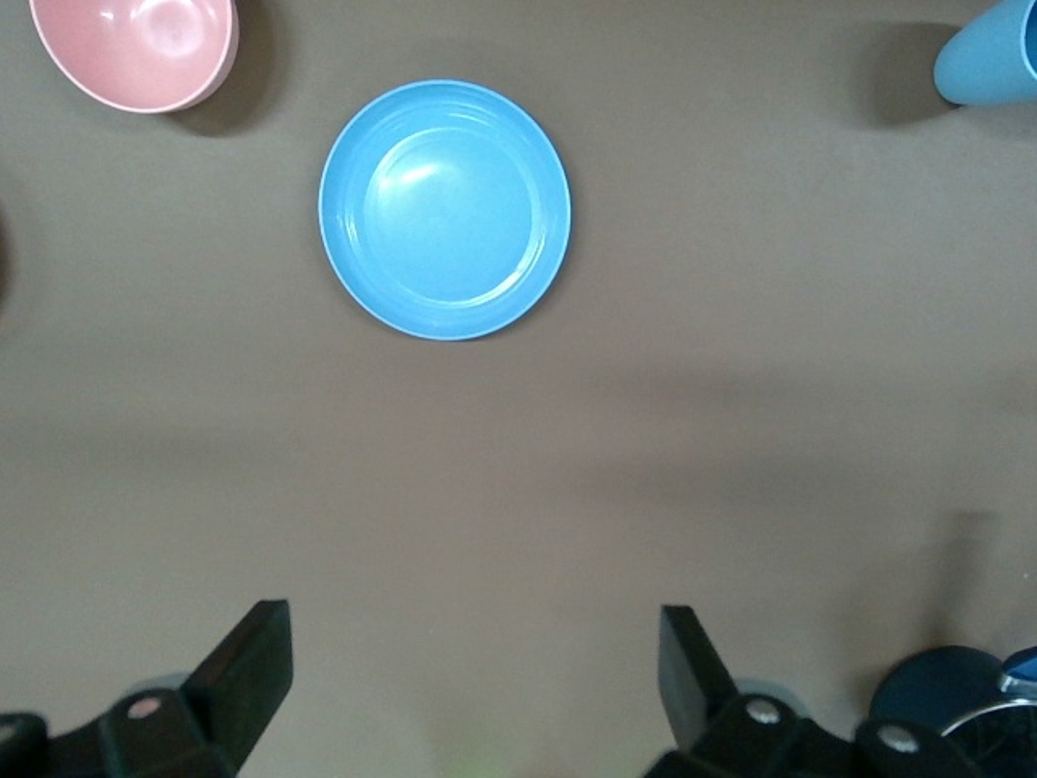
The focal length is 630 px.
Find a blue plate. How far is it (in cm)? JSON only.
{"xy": [448, 208], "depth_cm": 51.4}
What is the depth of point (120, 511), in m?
0.579
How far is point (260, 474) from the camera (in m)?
0.573
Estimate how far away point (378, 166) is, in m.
0.501
